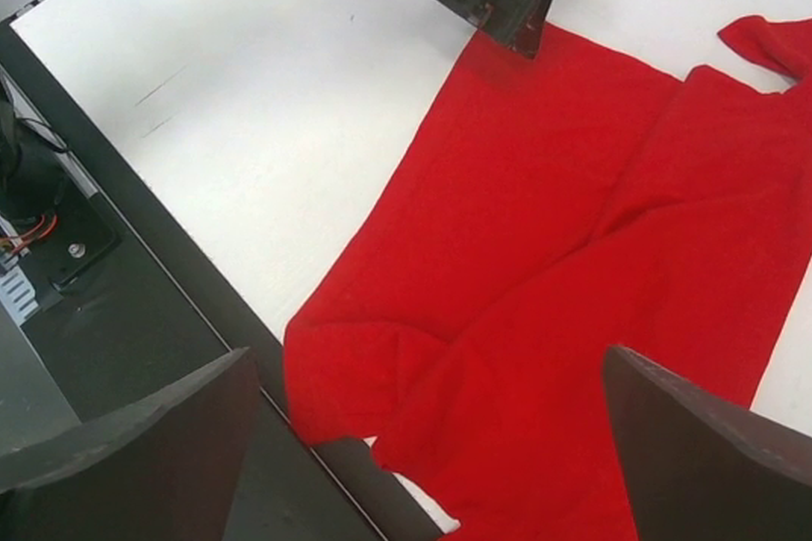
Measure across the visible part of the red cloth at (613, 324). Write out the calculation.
True size ≈ 34.8 cm
Opposite edges: (386, 189), (746, 404)
Apparent size = √((746 − 386)² + (404 − 189)²) = 419 px
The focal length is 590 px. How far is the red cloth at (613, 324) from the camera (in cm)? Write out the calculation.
Depth = focal length × true size ÷ apparent size = 590 × 34.8 ÷ 419 = 49.0 cm
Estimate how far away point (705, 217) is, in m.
0.501
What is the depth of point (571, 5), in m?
0.594
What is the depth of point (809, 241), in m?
0.487
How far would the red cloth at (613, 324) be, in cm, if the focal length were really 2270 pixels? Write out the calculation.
Depth = focal length × true size ÷ apparent size = 2270 × 34.8 ÷ 419 = 188.5 cm
